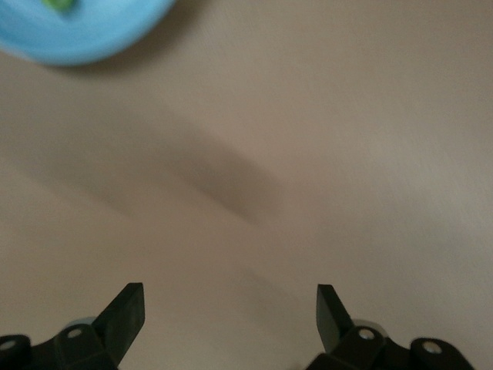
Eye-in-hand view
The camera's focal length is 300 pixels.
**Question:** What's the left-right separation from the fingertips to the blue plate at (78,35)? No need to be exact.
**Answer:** Estimate: 0.10 m to the left.

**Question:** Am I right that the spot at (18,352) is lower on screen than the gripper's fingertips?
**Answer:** Yes.

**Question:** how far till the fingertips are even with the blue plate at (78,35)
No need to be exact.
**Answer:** Something like 0.04 m.

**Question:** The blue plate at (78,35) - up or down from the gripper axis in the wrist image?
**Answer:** Up, as the camera sees it.

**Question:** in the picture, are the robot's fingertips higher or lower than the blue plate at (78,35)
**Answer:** In the picture, the robot's fingertips appear lower than the blue plate at (78,35).

